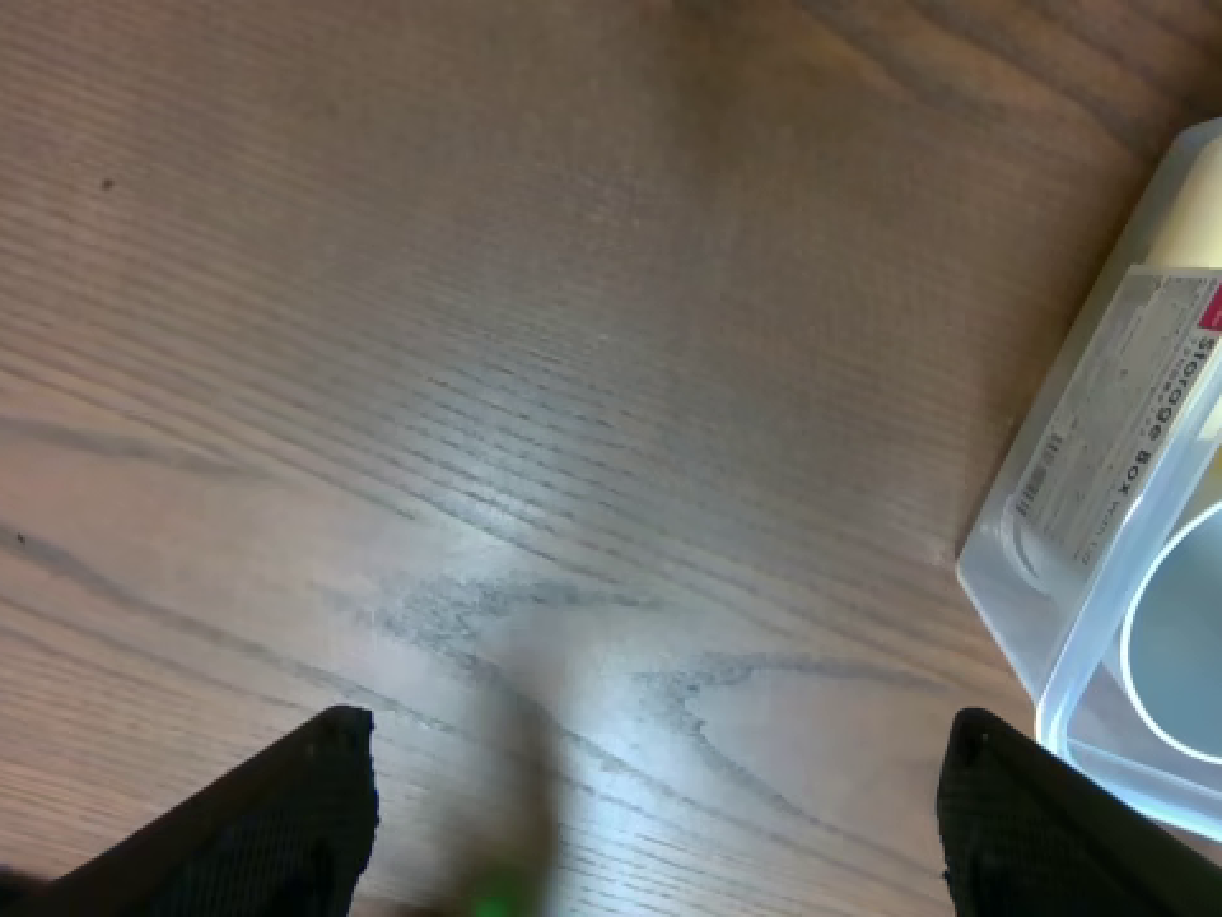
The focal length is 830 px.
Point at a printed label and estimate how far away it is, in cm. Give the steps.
Location: (1174, 306)
Opposite edges: (1048, 541), (1192, 271)
Apparent size = sqrt((1192 - 1048)^2 + (541 - 271)^2) = 306 px
Physical size: about 7.8 cm
Depth = focal length * physical size / apparent size = 830 * 7.8 / 306 = 21.2 cm
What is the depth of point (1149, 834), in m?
0.065
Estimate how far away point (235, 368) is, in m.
0.270
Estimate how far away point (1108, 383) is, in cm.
22.8
